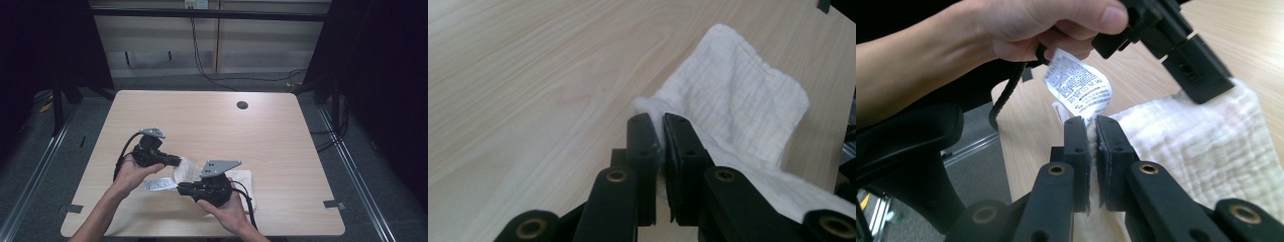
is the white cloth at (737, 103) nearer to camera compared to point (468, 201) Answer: No
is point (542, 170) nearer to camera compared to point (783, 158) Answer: Yes
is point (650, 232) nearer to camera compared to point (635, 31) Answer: Yes
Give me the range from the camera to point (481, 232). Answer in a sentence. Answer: Point (481, 232) is at a depth of 154 mm.
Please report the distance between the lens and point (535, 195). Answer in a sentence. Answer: The z-distance from the camera to point (535, 195) is 173 mm.
